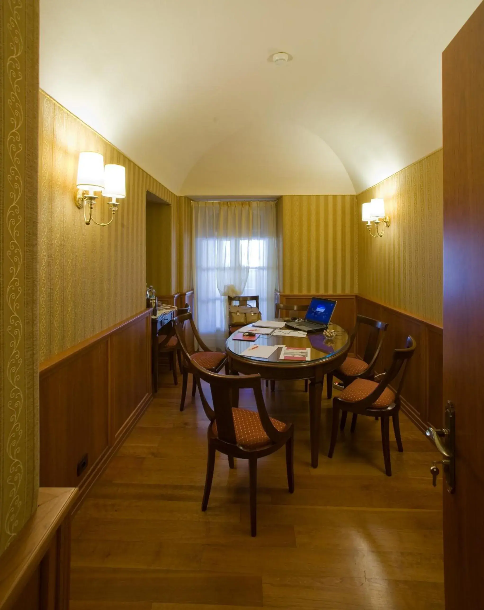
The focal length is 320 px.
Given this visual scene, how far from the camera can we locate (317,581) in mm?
1501

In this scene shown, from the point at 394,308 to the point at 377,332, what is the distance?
0.68 metres

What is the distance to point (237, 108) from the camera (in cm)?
347

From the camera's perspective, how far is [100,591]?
1465mm

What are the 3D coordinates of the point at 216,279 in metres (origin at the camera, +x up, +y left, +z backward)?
(0.43, 0.43, -5.43)

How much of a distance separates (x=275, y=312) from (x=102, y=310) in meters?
3.36

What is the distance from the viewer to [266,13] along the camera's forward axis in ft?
6.68

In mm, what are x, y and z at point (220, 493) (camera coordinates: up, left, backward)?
(-1220, 137, -2104)

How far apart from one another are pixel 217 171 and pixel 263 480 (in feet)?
13.7

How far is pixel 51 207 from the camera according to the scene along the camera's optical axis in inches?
71.3

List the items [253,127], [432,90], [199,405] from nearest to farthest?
[432,90], [199,405], [253,127]

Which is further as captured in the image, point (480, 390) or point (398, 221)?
point (398, 221)

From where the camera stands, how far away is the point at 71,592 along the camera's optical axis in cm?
146

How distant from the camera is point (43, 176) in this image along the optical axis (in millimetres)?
1733

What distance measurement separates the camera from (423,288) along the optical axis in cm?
303

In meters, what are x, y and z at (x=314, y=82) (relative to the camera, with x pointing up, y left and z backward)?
(2.01, -0.65, -2.93)

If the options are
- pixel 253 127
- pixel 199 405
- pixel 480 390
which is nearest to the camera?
pixel 480 390

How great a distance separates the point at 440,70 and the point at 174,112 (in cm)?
216

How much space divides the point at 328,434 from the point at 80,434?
196 centimetres

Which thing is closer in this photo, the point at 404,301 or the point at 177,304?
the point at 404,301

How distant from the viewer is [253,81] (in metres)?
2.89

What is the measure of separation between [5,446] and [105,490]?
1784 mm

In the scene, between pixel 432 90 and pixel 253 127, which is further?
pixel 253 127
